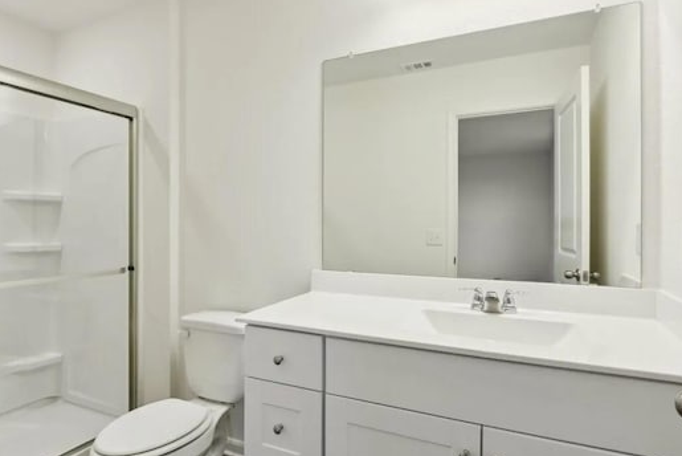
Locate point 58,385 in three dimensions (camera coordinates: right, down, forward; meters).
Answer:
(-1.67, 0.93, 2.24)

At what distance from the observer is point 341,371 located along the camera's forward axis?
112 centimetres

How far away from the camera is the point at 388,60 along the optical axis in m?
1.61

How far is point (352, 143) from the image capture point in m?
1.68

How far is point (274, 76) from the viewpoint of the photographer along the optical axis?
71.9 inches

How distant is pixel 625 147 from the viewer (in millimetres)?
1287

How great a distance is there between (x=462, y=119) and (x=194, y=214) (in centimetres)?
141

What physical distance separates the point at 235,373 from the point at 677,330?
1561mm

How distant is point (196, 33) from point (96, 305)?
63.1 inches

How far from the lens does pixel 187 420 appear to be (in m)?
1.44

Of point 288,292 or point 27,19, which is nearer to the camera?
point 288,292

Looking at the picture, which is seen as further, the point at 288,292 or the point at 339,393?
the point at 288,292

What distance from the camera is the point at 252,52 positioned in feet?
6.14

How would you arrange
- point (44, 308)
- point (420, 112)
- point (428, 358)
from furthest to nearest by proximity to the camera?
1. point (44, 308)
2. point (420, 112)
3. point (428, 358)

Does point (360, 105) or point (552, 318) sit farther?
point (360, 105)

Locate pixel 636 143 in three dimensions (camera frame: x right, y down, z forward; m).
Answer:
(0.97, -0.28, 1.27)

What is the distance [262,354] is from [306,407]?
0.70 ft

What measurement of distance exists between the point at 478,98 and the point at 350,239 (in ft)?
2.52

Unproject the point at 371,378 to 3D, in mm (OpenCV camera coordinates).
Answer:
(85, 426, 1087)

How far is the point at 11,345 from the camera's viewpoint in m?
2.06

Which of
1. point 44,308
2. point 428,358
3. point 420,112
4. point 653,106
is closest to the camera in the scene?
point 428,358

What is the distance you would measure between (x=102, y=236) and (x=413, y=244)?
5.68ft

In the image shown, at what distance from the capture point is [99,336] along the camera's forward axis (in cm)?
217
